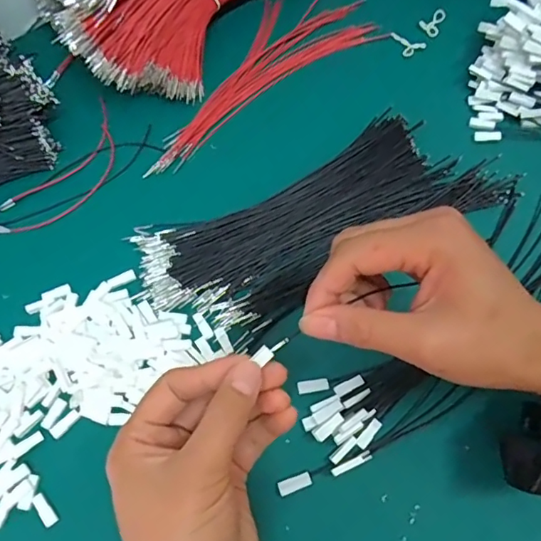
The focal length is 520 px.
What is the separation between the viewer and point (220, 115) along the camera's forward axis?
0.423 metres

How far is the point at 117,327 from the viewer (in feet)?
1.136

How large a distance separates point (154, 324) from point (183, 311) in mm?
21

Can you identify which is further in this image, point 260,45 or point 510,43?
point 260,45

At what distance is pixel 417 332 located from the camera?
22.7cm

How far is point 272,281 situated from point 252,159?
4.35 inches

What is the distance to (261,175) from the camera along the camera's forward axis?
0.411 m

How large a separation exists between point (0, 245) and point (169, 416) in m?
0.223

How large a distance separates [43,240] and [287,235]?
184 mm

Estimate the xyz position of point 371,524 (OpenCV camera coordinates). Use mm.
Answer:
(58, 146, 299)

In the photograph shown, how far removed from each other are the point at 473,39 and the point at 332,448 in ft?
1.155

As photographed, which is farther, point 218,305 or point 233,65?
point 233,65

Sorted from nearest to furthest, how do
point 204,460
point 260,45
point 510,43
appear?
1. point 204,460
2. point 510,43
3. point 260,45

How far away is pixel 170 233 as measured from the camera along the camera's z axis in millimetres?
374

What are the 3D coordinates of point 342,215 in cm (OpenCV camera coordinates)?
(5.3, -4.0, 38.1)

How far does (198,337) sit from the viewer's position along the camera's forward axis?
1.141ft

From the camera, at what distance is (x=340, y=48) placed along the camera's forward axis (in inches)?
17.90

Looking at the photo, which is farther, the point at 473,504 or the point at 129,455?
the point at 473,504

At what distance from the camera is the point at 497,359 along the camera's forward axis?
0.226 m

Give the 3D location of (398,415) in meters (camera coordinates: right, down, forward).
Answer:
(0.079, 0.089, 0.319)

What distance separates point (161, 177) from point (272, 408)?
0.737 feet

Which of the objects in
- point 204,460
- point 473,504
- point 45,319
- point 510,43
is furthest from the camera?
point 510,43

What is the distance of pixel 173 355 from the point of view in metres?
0.336
